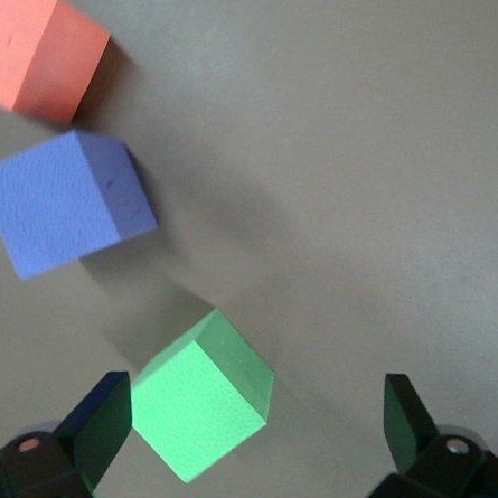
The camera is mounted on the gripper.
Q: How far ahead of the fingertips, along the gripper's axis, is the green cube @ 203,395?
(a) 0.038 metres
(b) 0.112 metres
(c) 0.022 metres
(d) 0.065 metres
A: (d)
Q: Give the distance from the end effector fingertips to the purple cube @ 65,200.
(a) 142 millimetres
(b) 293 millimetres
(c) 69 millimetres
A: (a)
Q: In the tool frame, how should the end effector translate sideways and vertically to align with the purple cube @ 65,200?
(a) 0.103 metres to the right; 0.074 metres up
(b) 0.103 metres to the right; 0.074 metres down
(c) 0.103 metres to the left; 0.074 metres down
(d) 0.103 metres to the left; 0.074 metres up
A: (d)
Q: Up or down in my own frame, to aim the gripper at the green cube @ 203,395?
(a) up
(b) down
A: (b)
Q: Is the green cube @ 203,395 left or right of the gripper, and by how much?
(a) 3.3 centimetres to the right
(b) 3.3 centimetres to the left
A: (b)
